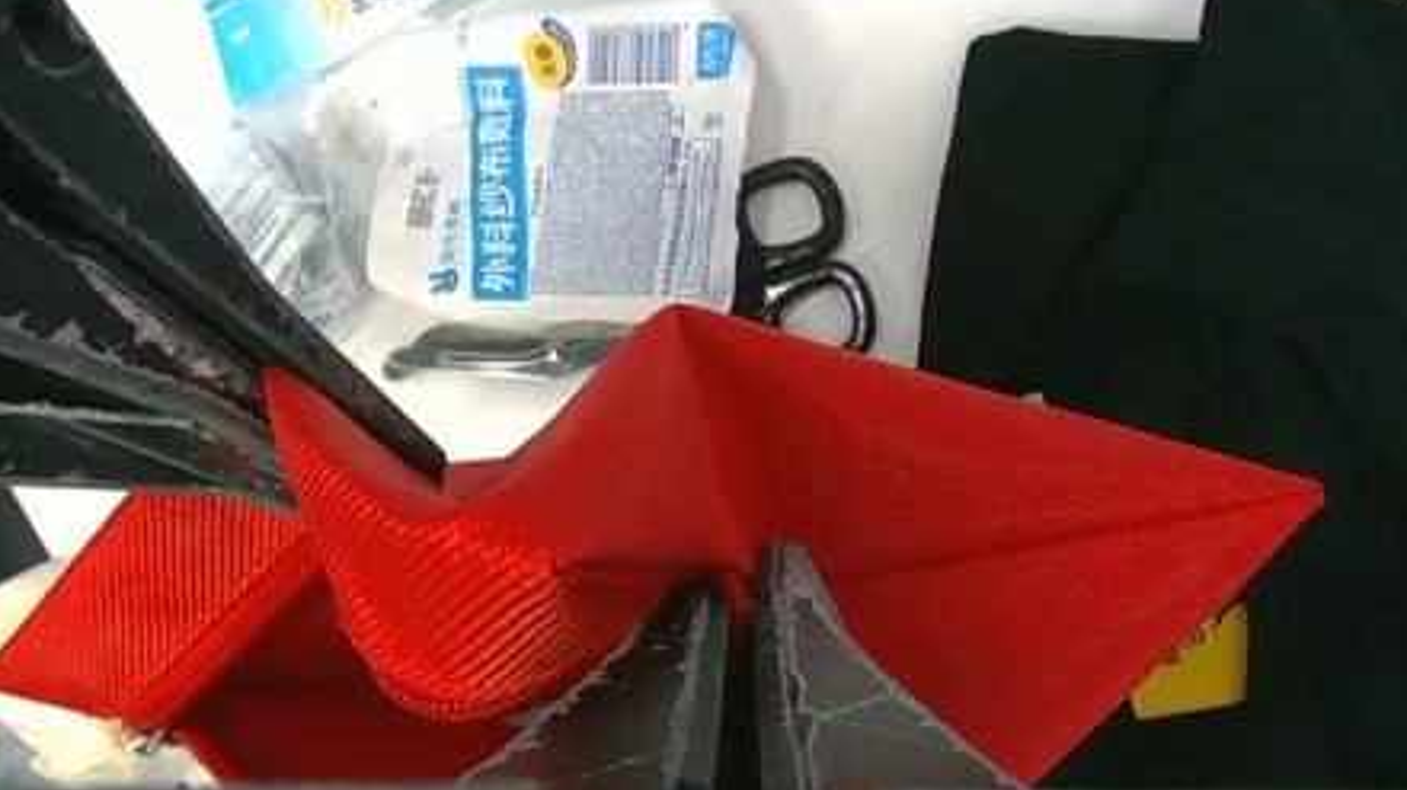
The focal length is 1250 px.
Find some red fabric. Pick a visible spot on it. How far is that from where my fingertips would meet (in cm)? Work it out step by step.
Where the fingertips would meet: pixel (745, 564), depth ≈ 14.9 cm
Red fabric: pixel (1021, 554), depth ≈ 15.4 cm
Forward = object depth - fingertip depth = 15.4 - 14.9 = 0.5 cm
Right of the fingertips ≈ 3.4 cm
Down from the fingertips ≈ -0.1 cm
Distance = √(forward² + right² + down²) = √(0.5² + 3.4² + (-0.1)²) = 3.4 cm
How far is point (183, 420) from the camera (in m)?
0.159
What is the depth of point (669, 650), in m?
0.105
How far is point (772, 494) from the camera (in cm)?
14.7
